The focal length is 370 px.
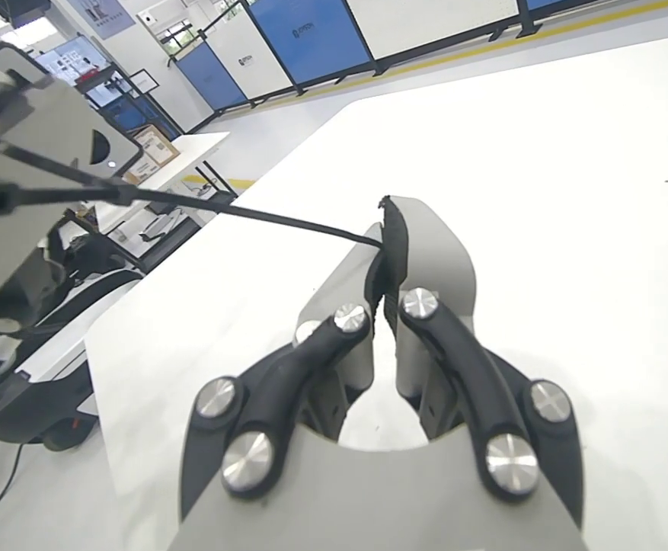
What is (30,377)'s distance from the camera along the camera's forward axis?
1466 millimetres

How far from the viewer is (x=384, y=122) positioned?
0.491m

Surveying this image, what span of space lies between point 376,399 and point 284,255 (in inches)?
8.34

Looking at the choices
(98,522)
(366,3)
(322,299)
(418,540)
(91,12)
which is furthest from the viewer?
(91,12)

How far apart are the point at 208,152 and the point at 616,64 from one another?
1.400 m

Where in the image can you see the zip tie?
(241,215)

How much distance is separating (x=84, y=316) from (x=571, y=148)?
1.772 m

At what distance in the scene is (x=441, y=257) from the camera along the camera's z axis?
9.9 cm

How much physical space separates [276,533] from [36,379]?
5.711 feet

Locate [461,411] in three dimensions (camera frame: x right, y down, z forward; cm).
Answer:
(2.7, 2.7, 7.0)

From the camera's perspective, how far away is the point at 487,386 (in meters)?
0.067

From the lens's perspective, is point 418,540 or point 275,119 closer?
point 418,540

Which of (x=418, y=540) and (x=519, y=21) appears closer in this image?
(x=418, y=540)

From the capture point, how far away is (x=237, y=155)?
328.2cm

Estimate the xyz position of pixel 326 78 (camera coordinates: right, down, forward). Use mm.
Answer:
(-41, -1842, 3027)

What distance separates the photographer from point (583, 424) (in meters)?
0.149

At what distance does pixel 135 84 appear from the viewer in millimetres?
3632

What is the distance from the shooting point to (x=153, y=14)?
15.044ft
